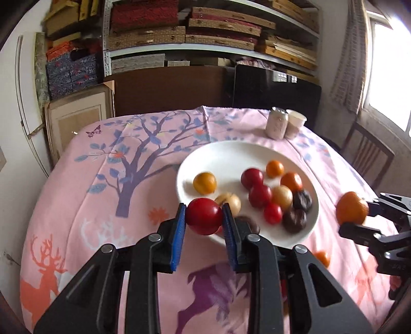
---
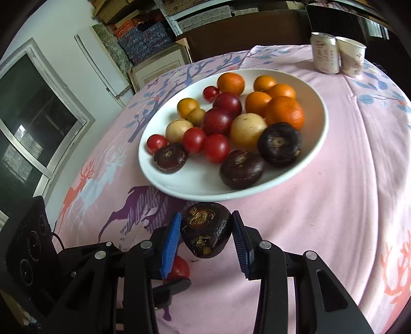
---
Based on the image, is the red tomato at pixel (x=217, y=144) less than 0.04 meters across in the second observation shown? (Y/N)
Y
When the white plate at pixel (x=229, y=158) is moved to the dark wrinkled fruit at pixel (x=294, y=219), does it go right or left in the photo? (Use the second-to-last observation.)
right
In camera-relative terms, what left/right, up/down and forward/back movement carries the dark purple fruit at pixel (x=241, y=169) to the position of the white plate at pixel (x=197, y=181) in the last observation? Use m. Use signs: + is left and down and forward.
0.039, 0.011, 0.042
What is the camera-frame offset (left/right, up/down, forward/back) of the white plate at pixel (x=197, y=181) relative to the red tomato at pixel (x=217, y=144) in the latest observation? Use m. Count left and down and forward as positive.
0.021, 0.038, 0.014
